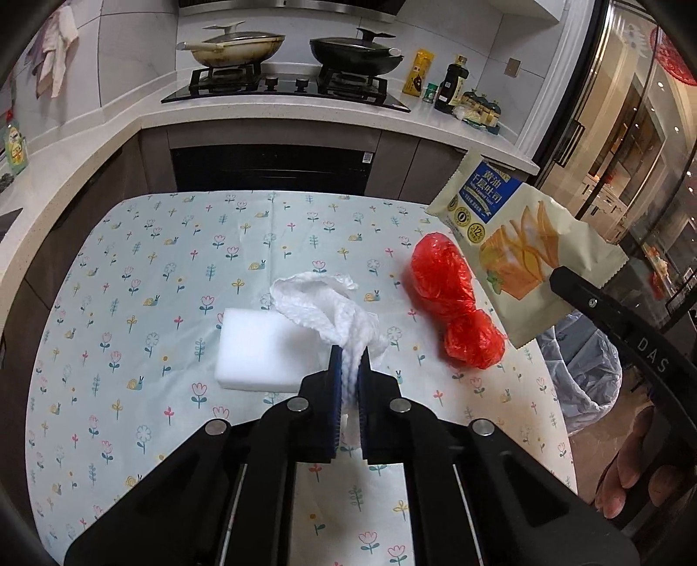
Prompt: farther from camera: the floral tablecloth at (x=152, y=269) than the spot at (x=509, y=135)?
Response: no

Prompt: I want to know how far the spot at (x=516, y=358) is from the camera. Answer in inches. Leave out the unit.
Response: 11.1

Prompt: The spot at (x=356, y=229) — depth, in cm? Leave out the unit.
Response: 37.1

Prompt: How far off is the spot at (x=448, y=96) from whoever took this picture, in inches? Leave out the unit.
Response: 31.7

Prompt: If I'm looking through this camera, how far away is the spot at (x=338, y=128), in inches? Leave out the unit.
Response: 24.5

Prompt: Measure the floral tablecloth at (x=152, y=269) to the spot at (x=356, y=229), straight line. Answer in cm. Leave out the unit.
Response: 28.0

